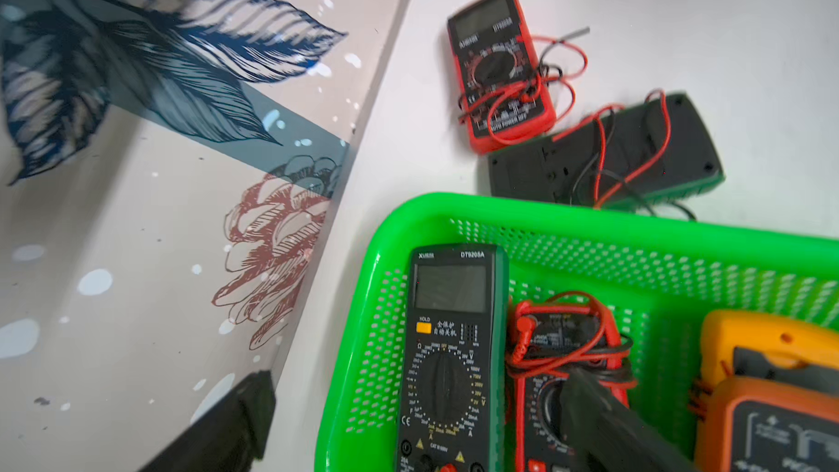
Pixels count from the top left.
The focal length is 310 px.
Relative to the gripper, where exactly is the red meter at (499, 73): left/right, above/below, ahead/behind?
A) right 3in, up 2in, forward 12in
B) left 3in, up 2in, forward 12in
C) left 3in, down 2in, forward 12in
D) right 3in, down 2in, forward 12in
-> A
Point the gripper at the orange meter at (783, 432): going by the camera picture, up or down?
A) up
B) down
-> B
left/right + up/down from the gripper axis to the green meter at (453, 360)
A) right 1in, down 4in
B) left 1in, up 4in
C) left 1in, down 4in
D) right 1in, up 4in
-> A
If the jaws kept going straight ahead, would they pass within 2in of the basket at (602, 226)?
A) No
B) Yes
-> A
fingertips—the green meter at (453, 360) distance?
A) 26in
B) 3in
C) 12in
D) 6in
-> D
